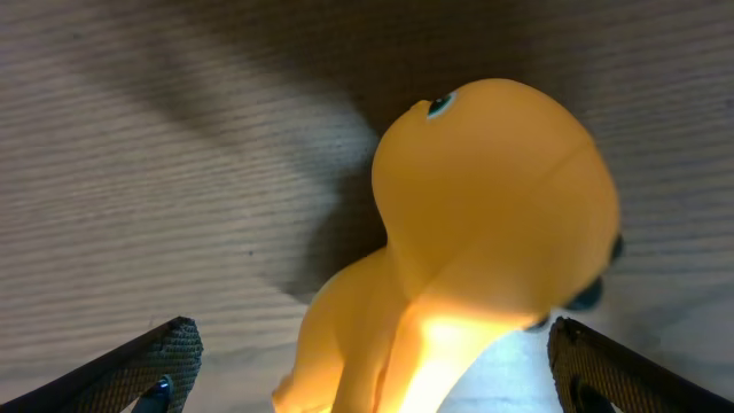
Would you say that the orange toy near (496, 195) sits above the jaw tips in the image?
Yes.
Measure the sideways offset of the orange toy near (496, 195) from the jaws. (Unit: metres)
Right by 0.029 metres.
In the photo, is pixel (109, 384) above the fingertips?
No.
